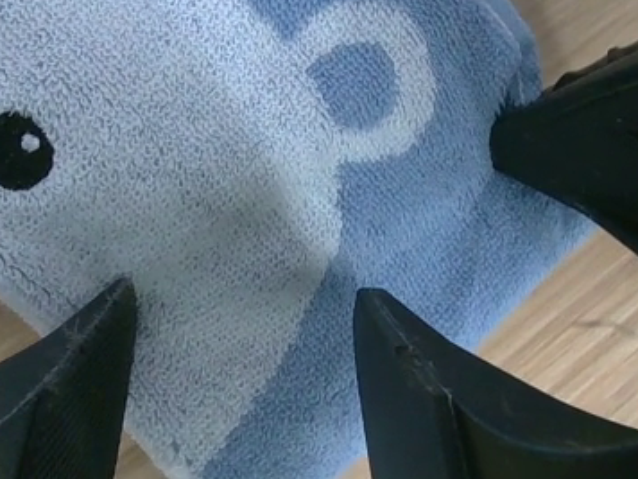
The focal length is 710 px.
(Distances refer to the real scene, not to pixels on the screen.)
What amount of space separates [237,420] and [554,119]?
3.76 inches

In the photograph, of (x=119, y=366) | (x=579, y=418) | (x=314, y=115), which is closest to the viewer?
(x=579, y=418)

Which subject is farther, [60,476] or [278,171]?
[278,171]

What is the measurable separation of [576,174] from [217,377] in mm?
91

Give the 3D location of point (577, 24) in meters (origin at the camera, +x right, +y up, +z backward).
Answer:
(0.069, 0.058, -0.193)

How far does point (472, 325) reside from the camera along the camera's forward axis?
0.595ft

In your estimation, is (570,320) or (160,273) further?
(570,320)

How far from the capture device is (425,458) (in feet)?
0.307

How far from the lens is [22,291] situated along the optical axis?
0.134 meters

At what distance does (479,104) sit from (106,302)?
0.098 metres

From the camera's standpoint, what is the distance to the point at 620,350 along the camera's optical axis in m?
0.215

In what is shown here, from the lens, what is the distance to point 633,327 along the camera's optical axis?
21.6cm

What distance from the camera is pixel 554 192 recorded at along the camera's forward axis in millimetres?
168

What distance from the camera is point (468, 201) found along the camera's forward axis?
0.564ft

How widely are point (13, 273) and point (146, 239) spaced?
26 millimetres

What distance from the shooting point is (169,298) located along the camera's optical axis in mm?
146

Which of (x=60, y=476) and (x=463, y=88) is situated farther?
(x=463, y=88)

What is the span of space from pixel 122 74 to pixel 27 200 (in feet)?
0.100

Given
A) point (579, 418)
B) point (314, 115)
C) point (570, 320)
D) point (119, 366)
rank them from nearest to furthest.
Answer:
point (579, 418) → point (119, 366) → point (314, 115) → point (570, 320)

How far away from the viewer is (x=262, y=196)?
0.148 metres

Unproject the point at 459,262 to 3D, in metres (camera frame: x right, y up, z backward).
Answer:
(0.034, -0.006, -0.173)

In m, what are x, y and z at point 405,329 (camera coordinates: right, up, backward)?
(0.014, -0.015, -0.119)

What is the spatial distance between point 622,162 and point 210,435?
0.104 metres
